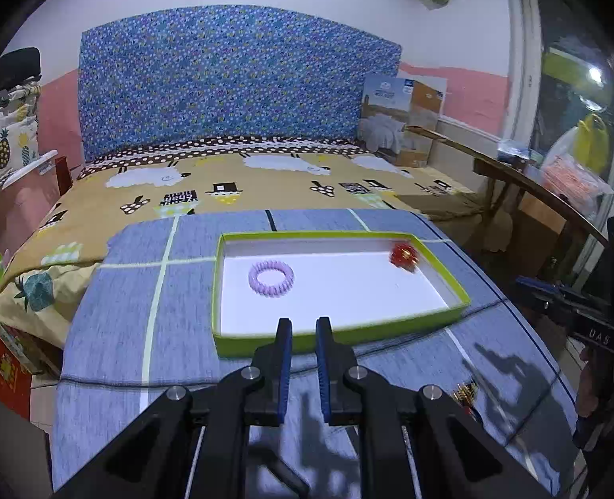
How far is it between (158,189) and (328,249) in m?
0.59

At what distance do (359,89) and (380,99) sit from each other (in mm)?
207

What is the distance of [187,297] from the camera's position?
0.24 meters

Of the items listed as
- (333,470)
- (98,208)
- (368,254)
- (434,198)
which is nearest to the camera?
(333,470)

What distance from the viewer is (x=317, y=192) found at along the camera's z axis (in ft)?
2.35

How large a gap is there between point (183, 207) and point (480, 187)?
1.39 m

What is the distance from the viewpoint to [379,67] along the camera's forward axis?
1.23 meters

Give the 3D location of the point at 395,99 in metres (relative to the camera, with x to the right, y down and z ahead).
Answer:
(0.484, -0.825, 1.091)

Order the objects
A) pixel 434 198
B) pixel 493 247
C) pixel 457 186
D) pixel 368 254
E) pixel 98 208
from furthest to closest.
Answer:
1. pixel 457 186
2. pixel 493 247
3. pixel 434 198
4. pixel 98 208
5. pixel 368 254

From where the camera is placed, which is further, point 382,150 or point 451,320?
point 382,150

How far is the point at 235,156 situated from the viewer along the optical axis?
97.9cm

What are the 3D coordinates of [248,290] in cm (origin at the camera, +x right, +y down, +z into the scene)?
(-6.4, 4.4, 25.8)

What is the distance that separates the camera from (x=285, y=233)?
30.8 centimetres

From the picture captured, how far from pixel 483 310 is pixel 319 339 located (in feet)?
0.99

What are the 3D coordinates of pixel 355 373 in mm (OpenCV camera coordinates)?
(17, 42, 75)

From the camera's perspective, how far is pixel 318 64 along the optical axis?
3.680ft

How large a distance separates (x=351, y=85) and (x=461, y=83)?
71.1 cm

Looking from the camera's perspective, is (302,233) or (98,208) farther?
(98,208)

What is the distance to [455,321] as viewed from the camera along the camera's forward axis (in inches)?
9.90

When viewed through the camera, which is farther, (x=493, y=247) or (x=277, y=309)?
(x=493, y=247)

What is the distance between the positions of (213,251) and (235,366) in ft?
0.56

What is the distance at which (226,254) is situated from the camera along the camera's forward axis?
295 mm

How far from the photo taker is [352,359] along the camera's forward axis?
0.285 feet
